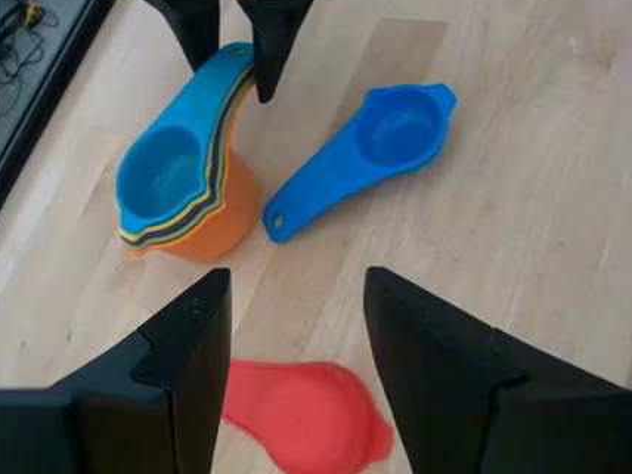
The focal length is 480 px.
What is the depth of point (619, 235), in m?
0.220
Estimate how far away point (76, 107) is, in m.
0.462
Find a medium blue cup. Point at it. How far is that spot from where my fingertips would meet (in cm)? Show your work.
Where the fingertips would meet: at (302, 296), depth: about 11.0 cm
Medium blue cup: at (387, 142), depth: about 28.5 cm
Forward = object depth - fingertip depth = 28.5 - 11.0 = 17.5 cm
Right of the fingertips: about 6.7 cm
Down from the fingertips: about -6.1 cm
Total distance = sqrt(forward^2 + right^2 + down^2) = sqrt(17.5^2 + 6.7^2 + (-6.1)^2) = 19.7 cm
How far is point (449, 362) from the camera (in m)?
0.069
